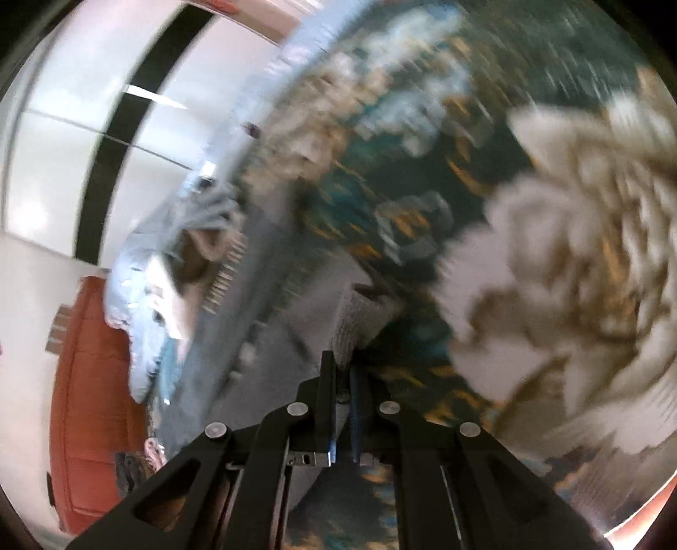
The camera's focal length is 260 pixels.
Q1. Say the depth of point column 341, row 142.
A1. 25.9 cm

Q2. How far back from the lens is point column 364, row 424?
A2. 7.5 cm

Q3. How much distance separates the camera from point column 512, row 219?
A3. 11.4 cm

Q4. How far off is point column 304, row 396 from whoever took this picture?
A4. 9.2 cm

Q5. Let me know whether point column 272, row 318 is farther from the camera than 12 cm. Reply YES or NO.
A5. YES

Q6. I'm trying to tell which is farther from the camera, point column 283, row 284 or point column 527, row 422.
A6. point column 283, row 284

